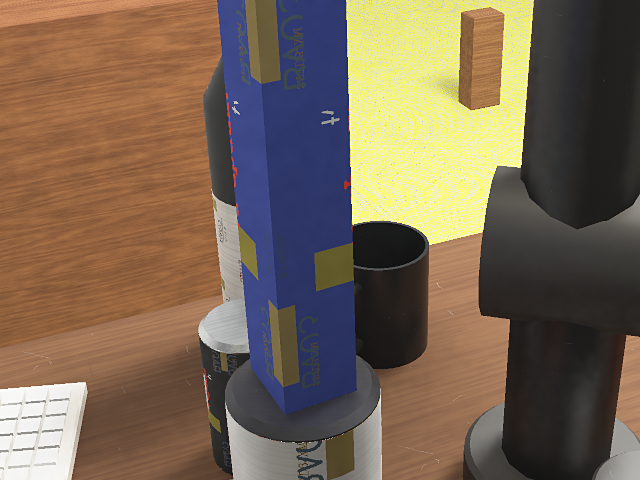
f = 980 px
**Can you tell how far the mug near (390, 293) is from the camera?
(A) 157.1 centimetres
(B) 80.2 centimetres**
(B) 80.2 centimetres

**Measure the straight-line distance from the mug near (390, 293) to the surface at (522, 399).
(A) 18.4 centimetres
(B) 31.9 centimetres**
(A) 18.4 centimetres

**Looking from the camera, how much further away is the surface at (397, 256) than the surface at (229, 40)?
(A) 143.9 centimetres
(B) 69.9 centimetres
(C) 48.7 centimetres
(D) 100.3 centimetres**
(C) 48.7 centimetres

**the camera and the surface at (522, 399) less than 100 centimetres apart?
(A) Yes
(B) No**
(A) Yes

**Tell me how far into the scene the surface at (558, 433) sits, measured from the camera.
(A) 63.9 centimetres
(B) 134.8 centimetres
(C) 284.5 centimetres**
(A) 63.9 centimetres

